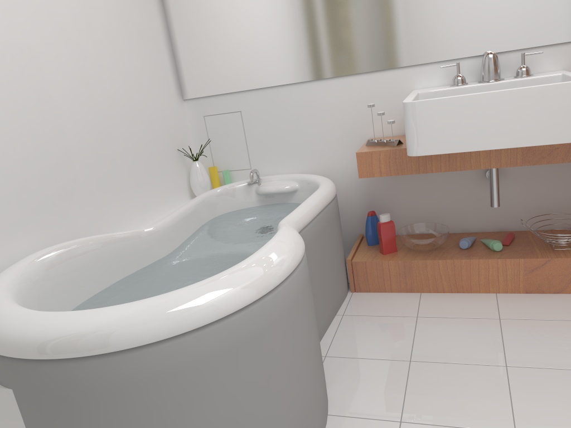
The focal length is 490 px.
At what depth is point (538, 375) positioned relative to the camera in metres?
1.68

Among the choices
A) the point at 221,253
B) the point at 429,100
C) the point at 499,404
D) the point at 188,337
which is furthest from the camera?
the point at 221,253

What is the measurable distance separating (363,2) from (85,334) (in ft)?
6.51

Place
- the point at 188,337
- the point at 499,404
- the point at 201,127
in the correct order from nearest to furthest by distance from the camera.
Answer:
the point at 188,337 → the point at 499,404 → the point at 201,127

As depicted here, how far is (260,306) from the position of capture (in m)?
1.25

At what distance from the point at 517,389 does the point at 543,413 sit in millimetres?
126

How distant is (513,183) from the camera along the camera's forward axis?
242 cm

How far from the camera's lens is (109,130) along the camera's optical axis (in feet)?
7.34

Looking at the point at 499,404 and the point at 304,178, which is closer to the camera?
the point at 499,404

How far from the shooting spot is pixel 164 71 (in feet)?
8.76

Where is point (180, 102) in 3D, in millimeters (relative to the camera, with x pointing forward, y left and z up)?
(2815, 595, 636)

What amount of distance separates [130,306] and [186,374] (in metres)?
0.21

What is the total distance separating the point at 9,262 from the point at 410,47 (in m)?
1.94

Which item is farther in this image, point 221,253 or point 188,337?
point 221,253

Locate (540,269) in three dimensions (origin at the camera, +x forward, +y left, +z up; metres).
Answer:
(2.16, -1.11, -0.24)

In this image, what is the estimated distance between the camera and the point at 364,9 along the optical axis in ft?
7.81

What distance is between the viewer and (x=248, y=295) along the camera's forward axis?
122 centimetres

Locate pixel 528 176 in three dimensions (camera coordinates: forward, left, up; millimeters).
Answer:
(2392, -1177, 179)

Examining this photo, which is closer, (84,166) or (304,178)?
(84,166)

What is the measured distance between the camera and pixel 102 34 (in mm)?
2225

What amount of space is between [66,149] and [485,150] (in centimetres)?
165

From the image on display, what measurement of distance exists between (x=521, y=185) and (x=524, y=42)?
26.1 inches

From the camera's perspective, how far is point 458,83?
7.44 feet
